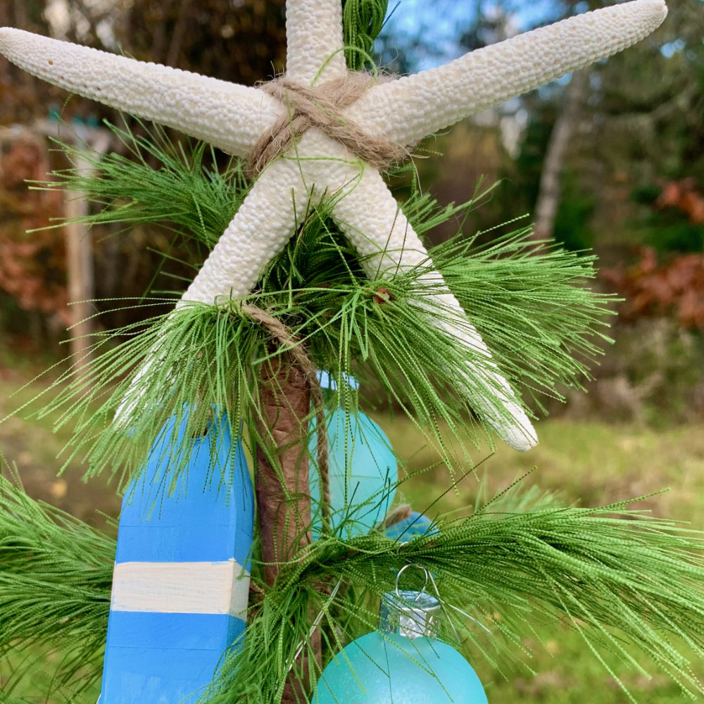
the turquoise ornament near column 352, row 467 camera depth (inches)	11
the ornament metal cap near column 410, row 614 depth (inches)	9
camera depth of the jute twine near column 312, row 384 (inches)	10
